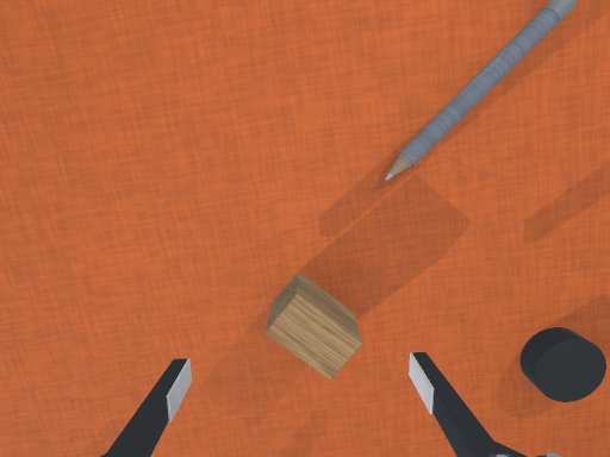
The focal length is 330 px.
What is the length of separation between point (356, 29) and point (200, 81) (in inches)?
3.30

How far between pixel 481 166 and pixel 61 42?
22.8 cm

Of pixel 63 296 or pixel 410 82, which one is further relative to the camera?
pixel 63 296

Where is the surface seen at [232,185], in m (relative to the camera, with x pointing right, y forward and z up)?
(-0.040, 0.180, 0.024)

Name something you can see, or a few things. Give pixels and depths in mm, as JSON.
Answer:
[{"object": "block", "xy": [313, 326], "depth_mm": 157}, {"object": "pen", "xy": [483, 83], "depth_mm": 161}, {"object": "cap", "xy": [562, 364], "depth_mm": 185}]

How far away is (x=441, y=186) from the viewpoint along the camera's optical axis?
180 mm

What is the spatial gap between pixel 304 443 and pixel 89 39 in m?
0.261

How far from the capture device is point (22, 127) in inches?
6.88

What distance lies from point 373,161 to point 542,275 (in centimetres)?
11.9

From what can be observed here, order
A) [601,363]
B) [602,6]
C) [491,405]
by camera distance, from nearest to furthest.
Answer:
[602,6] → [601,363] → [491,405]

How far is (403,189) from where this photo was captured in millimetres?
181

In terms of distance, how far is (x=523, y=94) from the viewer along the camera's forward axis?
17.1 centimetres

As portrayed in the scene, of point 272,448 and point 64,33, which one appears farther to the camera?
point 272,448

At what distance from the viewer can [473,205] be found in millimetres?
182

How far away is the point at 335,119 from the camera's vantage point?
17.4 cm

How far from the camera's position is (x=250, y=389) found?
0.204 m

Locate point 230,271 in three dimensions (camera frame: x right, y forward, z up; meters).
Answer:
(-0.043, 0.189, -0.025)

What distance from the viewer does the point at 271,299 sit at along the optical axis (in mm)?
192
